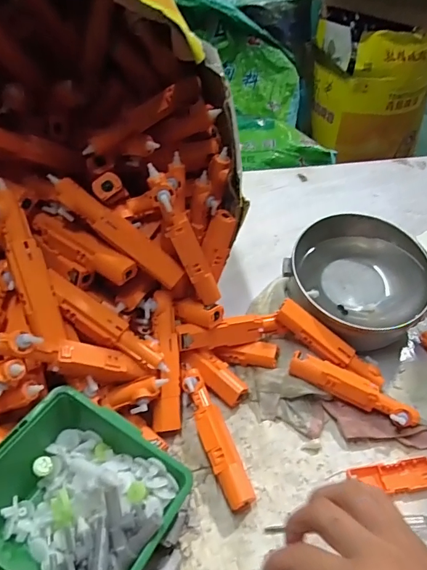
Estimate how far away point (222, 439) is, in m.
0.349
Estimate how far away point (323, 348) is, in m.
0.404
